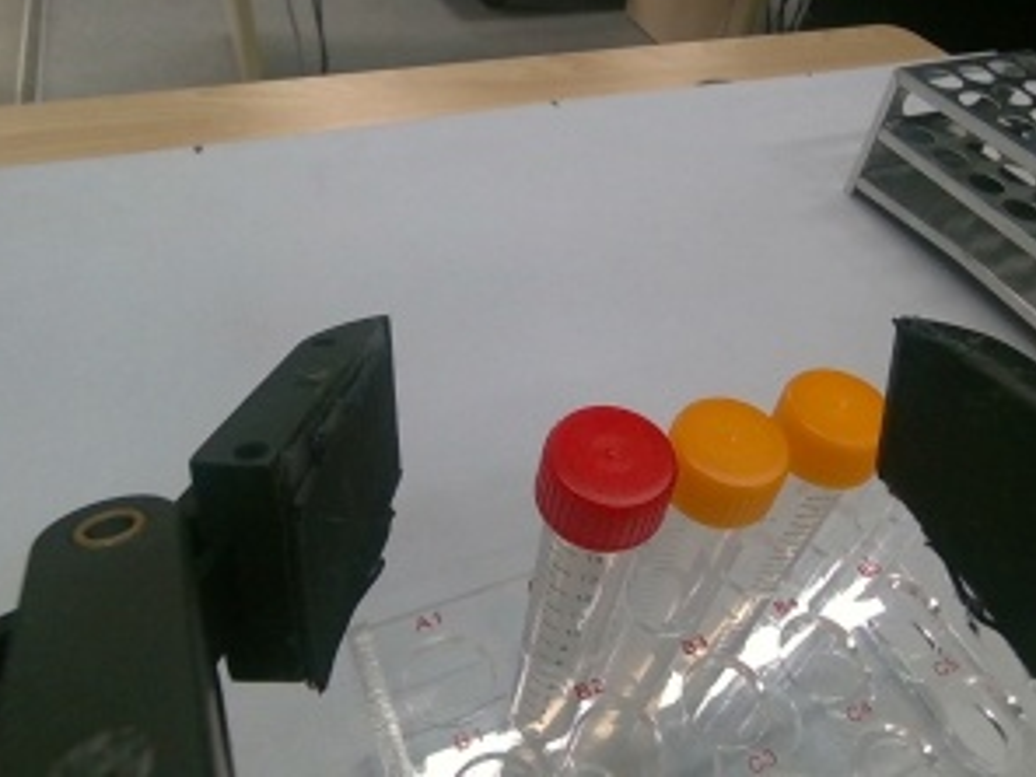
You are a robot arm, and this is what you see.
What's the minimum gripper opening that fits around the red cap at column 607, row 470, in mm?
19 mm
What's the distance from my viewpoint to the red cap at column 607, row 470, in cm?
11.3 cm
